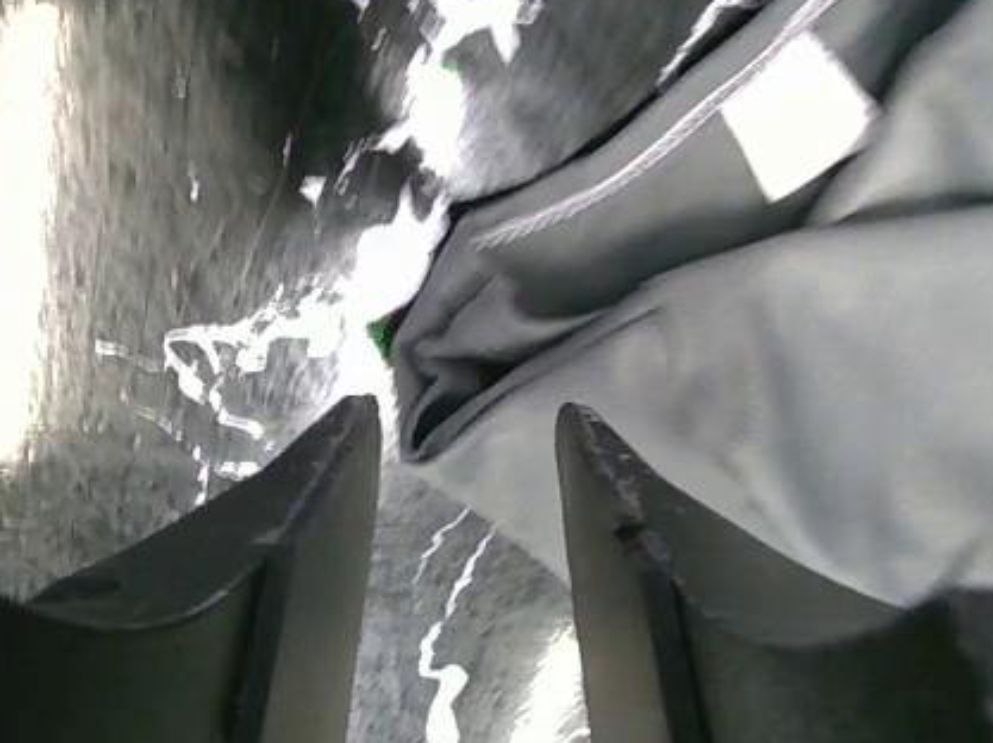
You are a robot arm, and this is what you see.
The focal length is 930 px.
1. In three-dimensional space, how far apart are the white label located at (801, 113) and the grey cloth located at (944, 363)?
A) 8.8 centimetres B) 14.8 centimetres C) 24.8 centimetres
A) 8.8 centimetres
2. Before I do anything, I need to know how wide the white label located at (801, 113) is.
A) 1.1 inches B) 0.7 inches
A) 1.1 inches
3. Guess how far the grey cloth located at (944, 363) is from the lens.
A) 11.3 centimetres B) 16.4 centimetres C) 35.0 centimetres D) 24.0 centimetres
D) 24.0 centimetres
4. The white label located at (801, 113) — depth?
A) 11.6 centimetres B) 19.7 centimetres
B) 19.7 centimetres
